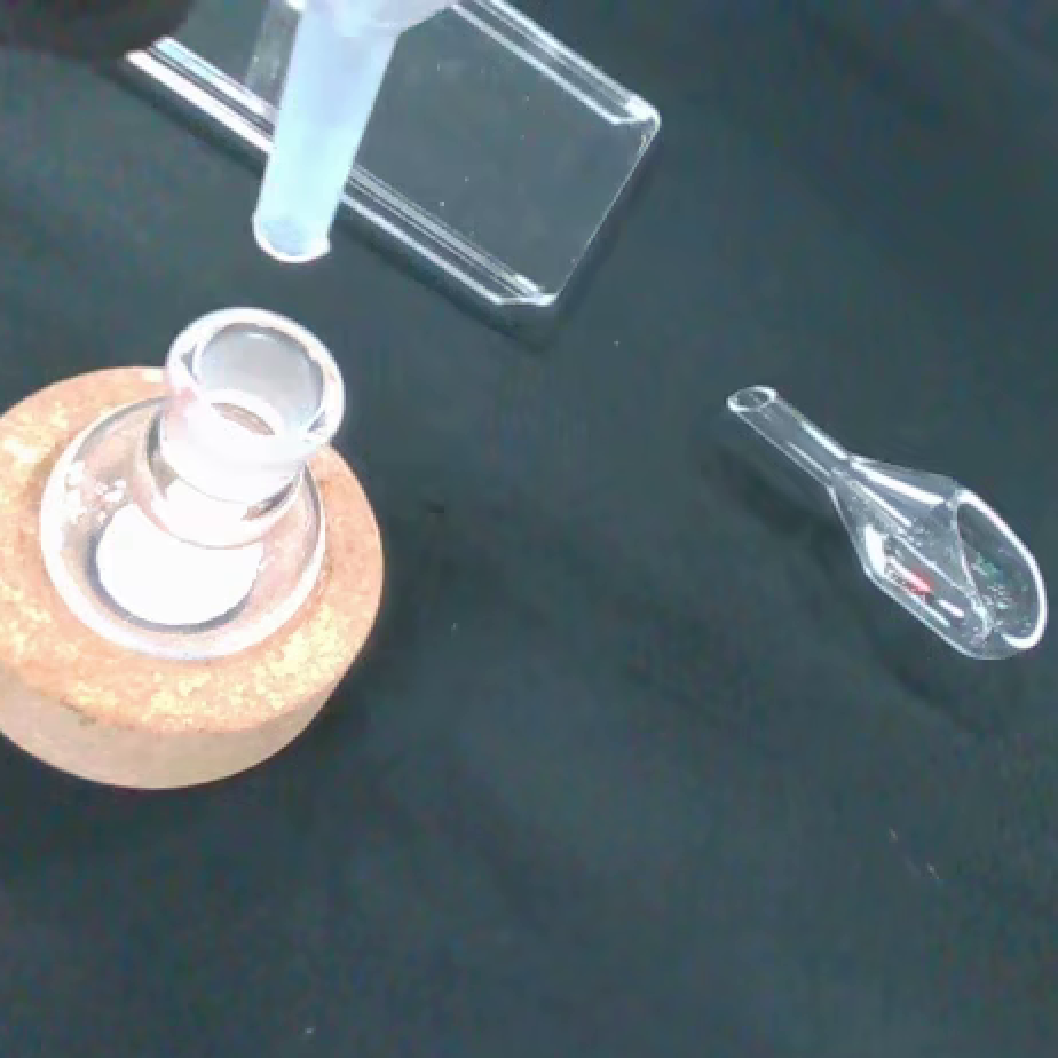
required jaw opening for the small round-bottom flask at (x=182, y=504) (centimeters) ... 5
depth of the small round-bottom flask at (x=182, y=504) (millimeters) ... 240
